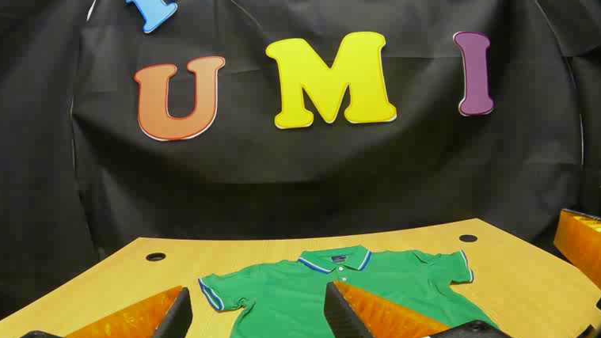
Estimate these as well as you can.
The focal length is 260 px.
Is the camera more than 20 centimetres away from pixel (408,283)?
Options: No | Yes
Yes
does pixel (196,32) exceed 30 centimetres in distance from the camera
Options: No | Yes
Yes
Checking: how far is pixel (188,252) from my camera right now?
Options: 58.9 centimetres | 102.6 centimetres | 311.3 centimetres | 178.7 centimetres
58.9 centimetres
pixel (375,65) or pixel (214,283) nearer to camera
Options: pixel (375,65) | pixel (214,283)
pixel (214,283)
